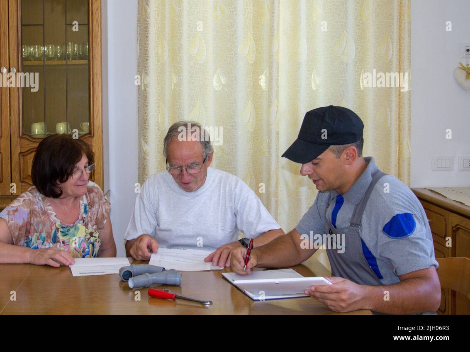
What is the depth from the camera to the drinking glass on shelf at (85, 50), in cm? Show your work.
Edge pixels: (85, 42), (84, 59)
Physical span across the view: about 9.9 cm
Span in pixels = sqrt((85 - 84)^2 + (59 - 42)^2) = 17 px
Focal length: about 500 px
Depth = focal length * physical span / span in pixels = 500 * 9.9 / 17 = 291.2 cm
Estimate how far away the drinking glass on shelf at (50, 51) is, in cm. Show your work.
Edge pixels: (50, 44), (50, 59)
Physical span across the view: about 9.1 cm
Span in pixels = 59 - 44 = 15 px
Depth = focal length * physical span / span in pixels = 500 * 9.1 / 15 = 303.3 cm
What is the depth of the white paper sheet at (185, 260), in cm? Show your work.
Edge pixels: (149, 264), (218, 266)
Physical span across the view: about 25.1 cm
Span in pixels = sqrt((218 - 149)^2 + (266 - 264)^2) = 69 px
Depth = focal length * physical span / span in pixels = 500 * 25.1 / 69 = 181.9 cm
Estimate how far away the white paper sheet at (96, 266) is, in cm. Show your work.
Edge pixels: (69, 266), (130, 264)
Physical span across the view: about 21.0 cm
Span in pixels = sqrt((130 - 69)^2 + (266 - 264)^2) = 61 px
Depth = focal length * physical span / span in pixels = 500 * 21.0 / 61 = 172.1 cm
